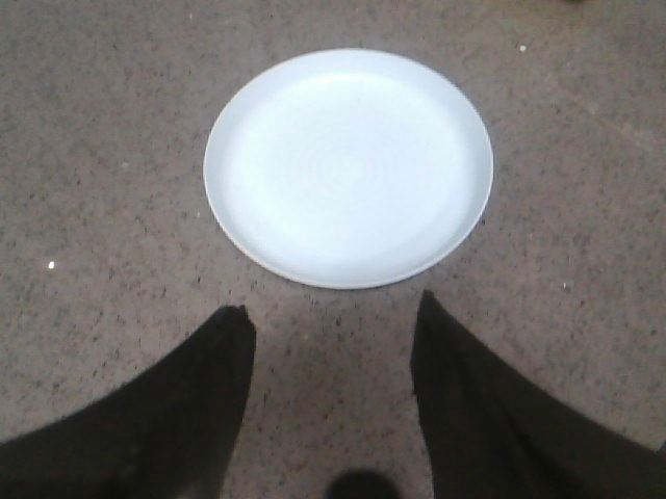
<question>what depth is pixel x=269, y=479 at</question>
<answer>About 10.4 inches.</answer>
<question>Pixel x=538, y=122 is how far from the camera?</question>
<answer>Approximately 14.0 inches.</answer>
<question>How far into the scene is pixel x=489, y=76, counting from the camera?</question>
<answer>Close to 14.8 inches.</answer>
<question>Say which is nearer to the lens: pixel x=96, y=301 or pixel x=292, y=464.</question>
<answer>I'd say pixel x=292, y=464.</answer>
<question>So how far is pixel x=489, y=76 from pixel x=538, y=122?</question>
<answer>Somewhere around 2.0 inches.</answer>
